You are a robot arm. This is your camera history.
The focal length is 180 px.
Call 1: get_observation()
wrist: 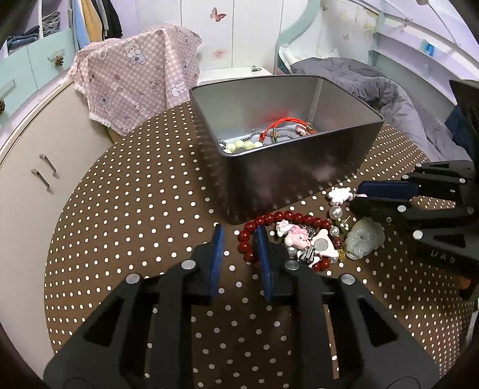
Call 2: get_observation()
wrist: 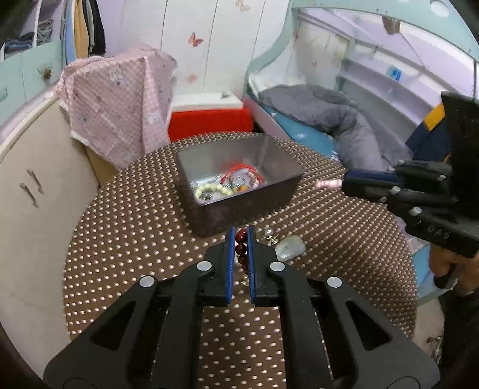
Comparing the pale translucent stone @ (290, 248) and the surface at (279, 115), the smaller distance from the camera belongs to the pale translucent stone @ (290, 248).
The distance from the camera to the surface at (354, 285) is 18.5 centimetres.
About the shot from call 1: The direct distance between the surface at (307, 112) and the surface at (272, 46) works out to 150.2 centimetres.
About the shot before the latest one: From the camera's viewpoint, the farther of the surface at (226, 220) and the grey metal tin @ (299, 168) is the surface at (226, 220).
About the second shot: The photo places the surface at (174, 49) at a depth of 111.1 centimetres.
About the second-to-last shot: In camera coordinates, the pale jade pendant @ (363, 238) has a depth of 11.4 centimetres.
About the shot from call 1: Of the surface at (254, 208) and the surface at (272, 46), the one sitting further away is the surface at (272, 46).
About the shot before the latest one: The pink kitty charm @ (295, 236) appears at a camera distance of 11.1 centimetres.
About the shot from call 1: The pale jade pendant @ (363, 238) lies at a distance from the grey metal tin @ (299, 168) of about 7.8 centimetres.
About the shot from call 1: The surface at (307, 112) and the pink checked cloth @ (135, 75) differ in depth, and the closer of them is the surface at (307, 112).
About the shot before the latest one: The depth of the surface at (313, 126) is 20.4 centimetres.
